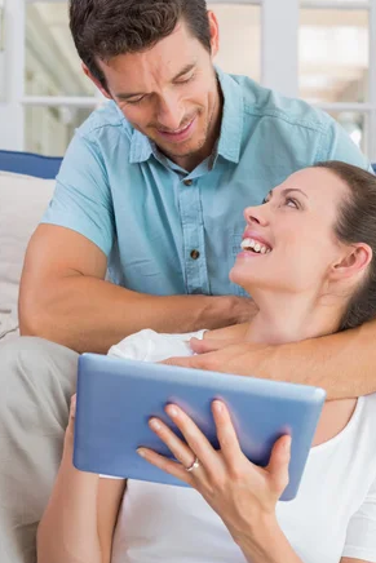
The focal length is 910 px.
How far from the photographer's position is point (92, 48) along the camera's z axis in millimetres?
1543

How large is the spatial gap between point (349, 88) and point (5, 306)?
38.8ft

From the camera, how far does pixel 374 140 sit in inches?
121

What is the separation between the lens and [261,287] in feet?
4.20

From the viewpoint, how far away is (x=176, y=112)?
1.55 metres

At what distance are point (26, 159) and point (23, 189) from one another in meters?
0.22

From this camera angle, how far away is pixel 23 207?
88.3 inches

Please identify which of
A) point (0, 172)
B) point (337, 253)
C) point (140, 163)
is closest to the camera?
point (337, 253)

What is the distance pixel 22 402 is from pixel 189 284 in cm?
60

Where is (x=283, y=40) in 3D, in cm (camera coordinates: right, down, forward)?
(32, -80, 298)

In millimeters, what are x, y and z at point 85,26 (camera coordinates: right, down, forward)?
(-175, -438, 1538)

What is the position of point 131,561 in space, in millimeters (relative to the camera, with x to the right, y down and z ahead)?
(-73, 359, 1181)

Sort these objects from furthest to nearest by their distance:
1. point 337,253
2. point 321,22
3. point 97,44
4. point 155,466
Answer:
point 321,22, point 97,44, point 337,253, point 155,466

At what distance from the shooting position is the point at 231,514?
3.17 feet

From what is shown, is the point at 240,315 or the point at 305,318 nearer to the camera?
the point at 305,318

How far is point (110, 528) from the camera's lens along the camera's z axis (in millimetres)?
1216

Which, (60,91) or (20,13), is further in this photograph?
(60,91)

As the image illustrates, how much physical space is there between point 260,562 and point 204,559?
176 millimetres

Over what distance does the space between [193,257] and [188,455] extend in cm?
88

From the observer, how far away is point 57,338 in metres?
1.64

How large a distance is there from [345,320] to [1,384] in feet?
1.65

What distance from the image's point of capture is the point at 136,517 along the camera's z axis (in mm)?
1198

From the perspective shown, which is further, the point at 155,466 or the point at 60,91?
the point at 60,91
